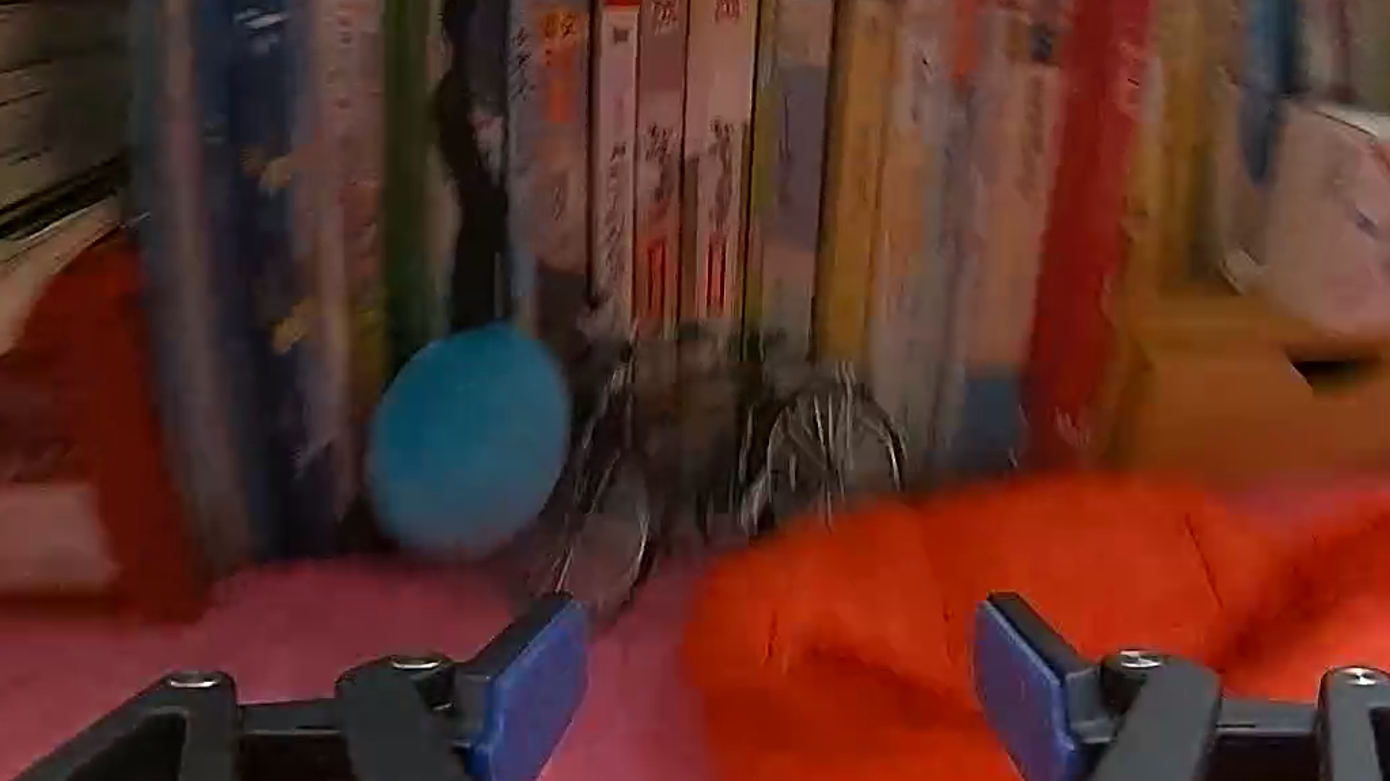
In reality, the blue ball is 64mm wide.
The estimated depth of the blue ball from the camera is 316mm.
